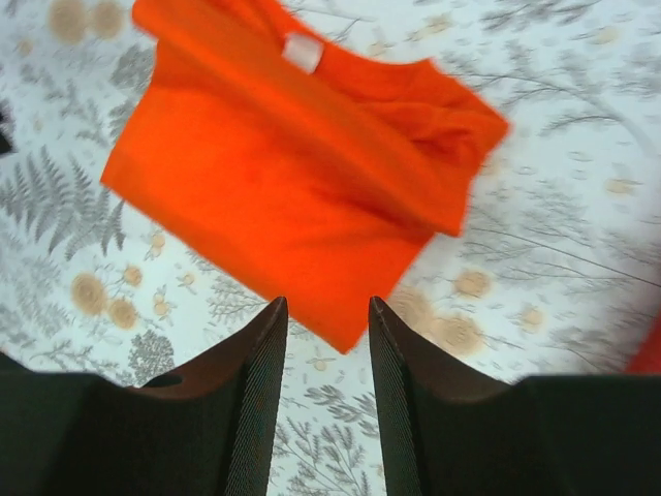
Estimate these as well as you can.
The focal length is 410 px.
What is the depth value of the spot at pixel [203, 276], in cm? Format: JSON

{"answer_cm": 33.9}

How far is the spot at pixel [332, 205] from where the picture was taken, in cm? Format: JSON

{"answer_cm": 26.6}

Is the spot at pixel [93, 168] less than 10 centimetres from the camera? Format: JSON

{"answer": false}

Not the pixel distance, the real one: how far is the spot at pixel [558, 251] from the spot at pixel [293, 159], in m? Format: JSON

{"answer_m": 0.184}

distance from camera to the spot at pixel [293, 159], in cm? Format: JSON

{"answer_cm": 27.2}

